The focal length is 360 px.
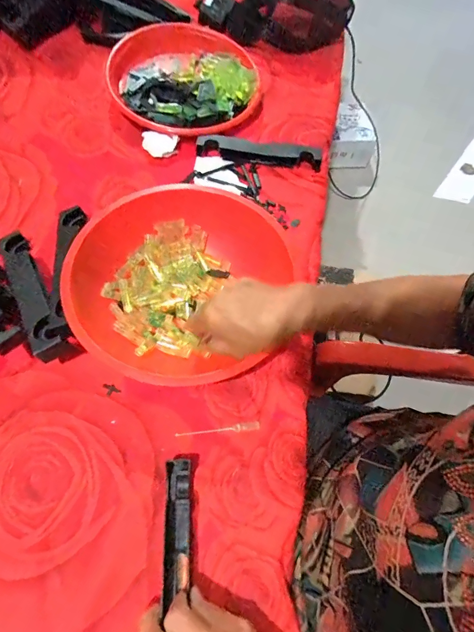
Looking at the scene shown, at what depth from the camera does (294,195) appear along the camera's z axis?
1.830 ft

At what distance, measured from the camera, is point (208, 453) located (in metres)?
0.381

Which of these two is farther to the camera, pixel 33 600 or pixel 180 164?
pixel 180 164

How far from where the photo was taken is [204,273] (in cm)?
46.8

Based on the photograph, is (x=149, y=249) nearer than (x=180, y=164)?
Yes

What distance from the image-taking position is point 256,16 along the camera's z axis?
74.4cm

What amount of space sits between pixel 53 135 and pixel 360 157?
42.06 inches

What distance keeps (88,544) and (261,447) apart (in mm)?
184

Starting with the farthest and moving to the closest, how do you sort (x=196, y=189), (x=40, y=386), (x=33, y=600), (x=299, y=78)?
(x=299, y=78) → (x=196, y=189) → (x=40, y=386) → (x=33, y=600)

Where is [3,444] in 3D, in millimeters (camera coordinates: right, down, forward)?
(-239, 131, 374)

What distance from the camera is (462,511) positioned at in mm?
209

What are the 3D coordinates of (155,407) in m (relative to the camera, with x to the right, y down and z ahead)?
(-0.089, 0.101, 0.398)

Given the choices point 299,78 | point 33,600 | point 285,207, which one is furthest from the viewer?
point 299,78

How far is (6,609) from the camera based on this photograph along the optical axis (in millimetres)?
304

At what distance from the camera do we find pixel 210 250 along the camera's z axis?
18.90 inches

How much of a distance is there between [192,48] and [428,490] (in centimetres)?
78.2

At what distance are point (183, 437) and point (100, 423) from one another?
0.090 metres

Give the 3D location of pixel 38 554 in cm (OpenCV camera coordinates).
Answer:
(-17.7, 21.3, 32.4)

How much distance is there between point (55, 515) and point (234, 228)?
0.361 m

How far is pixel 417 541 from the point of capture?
8.81 inches

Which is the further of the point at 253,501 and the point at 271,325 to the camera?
the point at 253,501

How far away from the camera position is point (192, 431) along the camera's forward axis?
388mm
